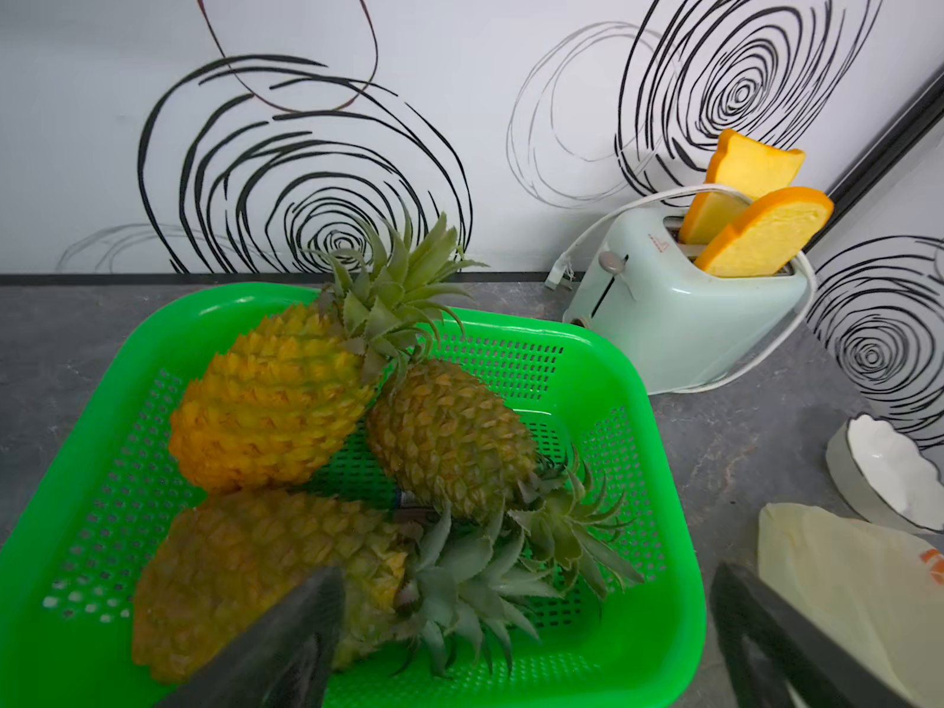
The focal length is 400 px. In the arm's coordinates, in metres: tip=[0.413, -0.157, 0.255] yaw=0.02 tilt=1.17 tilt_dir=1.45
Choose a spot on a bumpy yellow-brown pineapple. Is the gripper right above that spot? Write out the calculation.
Bumpy yellow-brown pineapple: at (452, 443)
Spot straight below the gripper: (434, 648)
Offset right in the image ≈ -0.006 m, ignoring height (the point only appears right of the landing spot because of the viewpoint)
Offset up in the image ≈ 0.108 m
Image right, in the arm's axes = (cos(yaw), sin(yaw)) = (cos(0.02), sin(0.02)) = (1.000, 0.020)
Image up, in the arm's axes = (-sin(yaw), cos(yaw)) = (-0.020, 1.000)
Move = offset right · image right + offset up · image up = -0.006 · (1.000, 0.020) + 0.108 · (-0.020, 1.000) = (-0.008, 0.108) m
Goal = tip + move = (0.413, -0.157) + (-0.008, 0.108) = (0.405, -0.049) m
Distance to move = √((-0.008)² + 0.108²) = 0.108 m
Lined up (within 0.02 m)? 0.108 ≥ 0.02, so no
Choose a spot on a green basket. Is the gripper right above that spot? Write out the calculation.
Green basket: at (78, 657)
Spot straight below the gripper: (434, 648)
Offset right in the image ≈ -0.166 m
Offset up in the image ≈ -0.007 m
Image right, in the arm's axes = (cos(yaw), sin(yaw)) = (cos(0.02), sin(0.02)) = (1.000, 0.020)
Image up, in the arm's axes = (-sin(yaw), cos(yaw)) = (-0.020, 1.000)
Move = offset right · image right + offset up · image up = -0.166 · (1.000, 0.020) + (-0.007) · (-0.020, 1.000) = (-0.166, -0.010) m
Goal = tip + move = (0.413, -0.157) + (-0.166, -0.010) = (0.247, -0.167) m
Distance to move = √((-0.166)² + (-0.010)²) = 0.166 m
Lined up (within 0.02 m)? 0.166 ≥ 0.02, so no
